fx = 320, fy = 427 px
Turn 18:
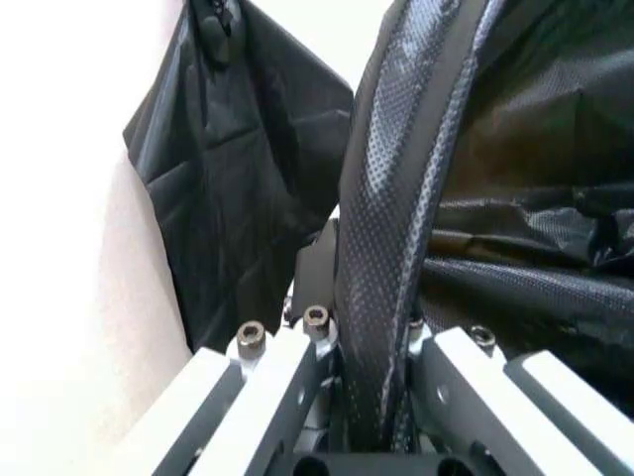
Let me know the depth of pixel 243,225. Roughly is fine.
38 cm
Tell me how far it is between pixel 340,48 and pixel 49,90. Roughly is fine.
37 cm
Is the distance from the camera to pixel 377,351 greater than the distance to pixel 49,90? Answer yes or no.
no
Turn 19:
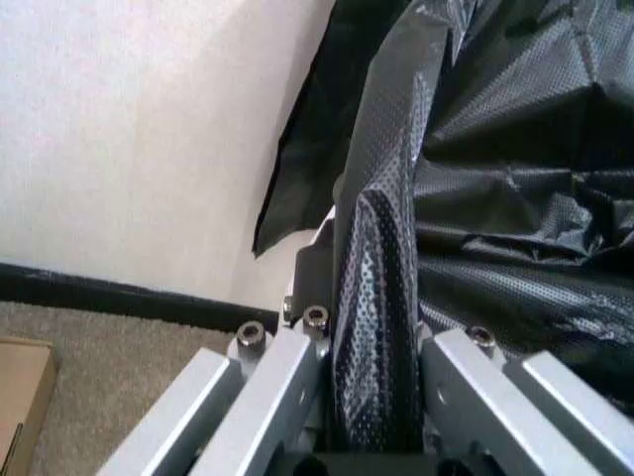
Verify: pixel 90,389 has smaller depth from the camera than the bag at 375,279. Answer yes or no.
no
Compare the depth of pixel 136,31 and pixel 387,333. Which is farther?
pixel 136,31
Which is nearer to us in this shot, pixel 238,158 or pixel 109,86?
pixel 109,86
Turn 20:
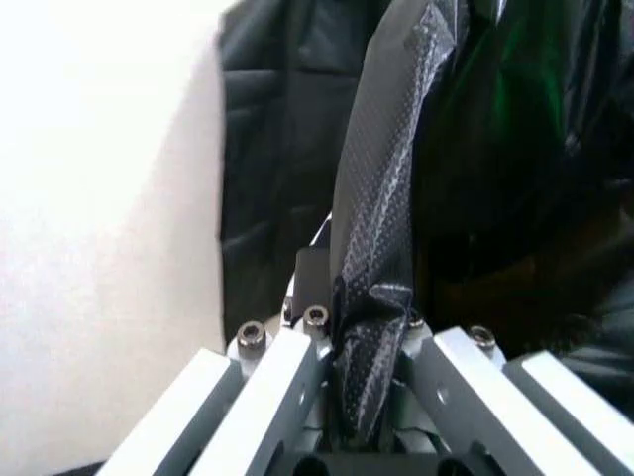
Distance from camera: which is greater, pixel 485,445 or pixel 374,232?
pixel 374,232
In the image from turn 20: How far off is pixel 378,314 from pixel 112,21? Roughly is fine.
33 cm
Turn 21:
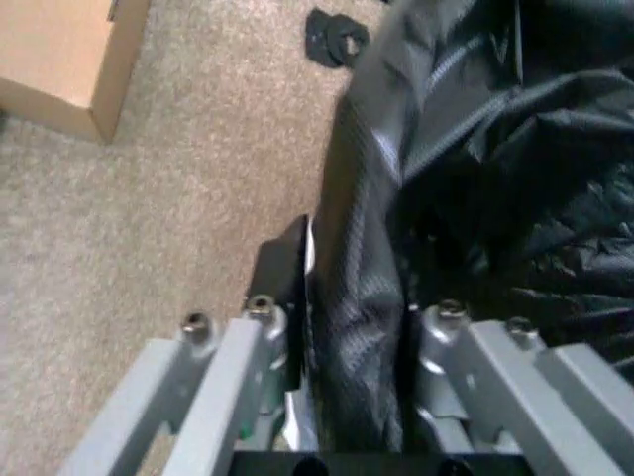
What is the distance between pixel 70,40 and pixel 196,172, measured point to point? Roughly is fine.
13 cm
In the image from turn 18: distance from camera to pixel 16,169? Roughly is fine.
26 cm
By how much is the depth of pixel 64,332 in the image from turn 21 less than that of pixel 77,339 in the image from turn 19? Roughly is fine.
14 cm
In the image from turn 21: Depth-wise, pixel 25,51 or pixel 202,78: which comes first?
pixel 25,51
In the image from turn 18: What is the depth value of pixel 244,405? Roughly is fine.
7 cm
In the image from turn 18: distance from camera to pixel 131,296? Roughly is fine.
33 cm
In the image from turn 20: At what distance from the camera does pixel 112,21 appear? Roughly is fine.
29 cm
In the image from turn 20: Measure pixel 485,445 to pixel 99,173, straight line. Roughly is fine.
38 cm
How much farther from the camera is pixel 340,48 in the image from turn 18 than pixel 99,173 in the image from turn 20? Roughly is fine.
16 cm
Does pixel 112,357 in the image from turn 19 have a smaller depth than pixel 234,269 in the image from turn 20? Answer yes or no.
no
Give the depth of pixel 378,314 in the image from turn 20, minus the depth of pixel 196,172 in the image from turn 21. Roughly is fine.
-25 cm
